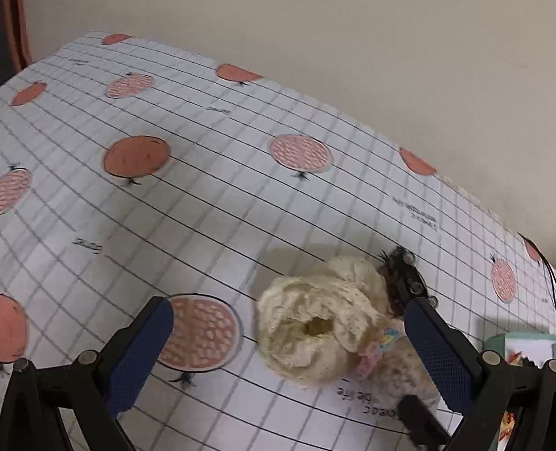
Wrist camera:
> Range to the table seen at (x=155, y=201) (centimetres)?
22.2 centimeters
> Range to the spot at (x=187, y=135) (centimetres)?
27.1 centimeters
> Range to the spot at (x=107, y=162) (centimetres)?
23.0 centimeters
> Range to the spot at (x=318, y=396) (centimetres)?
17.1 centimeters
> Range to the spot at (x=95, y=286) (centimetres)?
17.3 centimeters
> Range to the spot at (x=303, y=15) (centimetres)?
29.8 centimeters
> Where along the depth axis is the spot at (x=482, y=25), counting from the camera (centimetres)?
20.4 centimeters
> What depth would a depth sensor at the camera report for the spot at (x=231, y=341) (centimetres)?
18.0 centimeters
